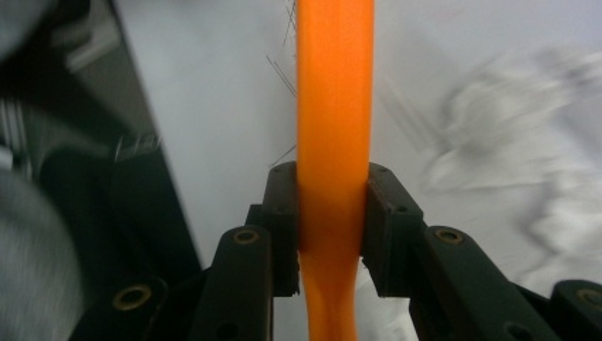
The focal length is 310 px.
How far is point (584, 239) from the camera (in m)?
0.17
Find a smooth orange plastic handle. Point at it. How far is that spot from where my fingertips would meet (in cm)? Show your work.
Where the fingertips would meet: at (324, 188), depth ≈ 11.2 cm
Smooth orange plastic handle: at (335, 22), depth ≈ 8.1 cm
Forward = object depth − fingertip depth = 8.1 − 11.2 = -3.1 cm
Right of the fingertips ≈ 0.0 cm
Down from the fingertips ≈ -4.6 cm
Total distance = √(forward² + right² + down²) = √((-3.1)² + 0.0² + (-4.6)²) = 5.5 cm
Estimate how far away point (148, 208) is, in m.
0.22
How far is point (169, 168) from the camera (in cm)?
22.3
